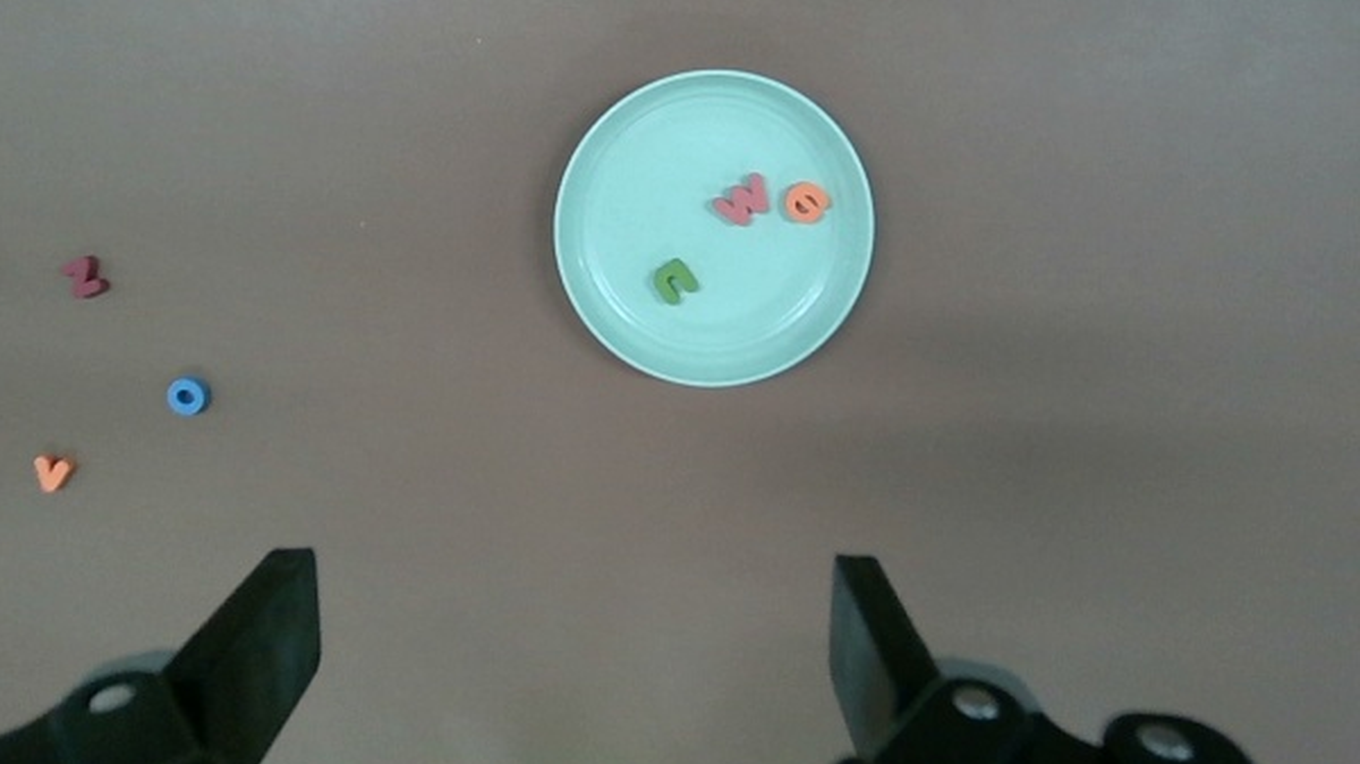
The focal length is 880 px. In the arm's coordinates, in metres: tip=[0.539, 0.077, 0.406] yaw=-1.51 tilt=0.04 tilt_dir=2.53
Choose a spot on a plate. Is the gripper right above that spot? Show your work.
Plate: at (658, 189)
Going straight down, the gripper lands at: (634, 253)
Error right in the picture ≈ 0.017 m
Error up in the picture ≈ 0.041 m
Picture right, in the arm's axes = (cos(yaw), sin(yaw)) = (cos(-1.51), sin(-1.51)) = (0.061, -0.998)
Picture up, in the arm's axes = (-sin(yaw), cos(yaw)) = (0.998, 0.061)
Move = error right * picture right + error up * picture up = 0.017 * (0.061, -0.998) + 0.041 * (0.998, 0.061) = (0.042, -0.014) m
New position = tip + move = (0.539, 0.077) + (0.042, -0.014) = (0.581, 0.063) m
Length of the move = sqrt(0.042^2 + (-0.014)^2) = 0.044 m
Lined up (within 0.02 m)? 0.044 >= 0.02, so no
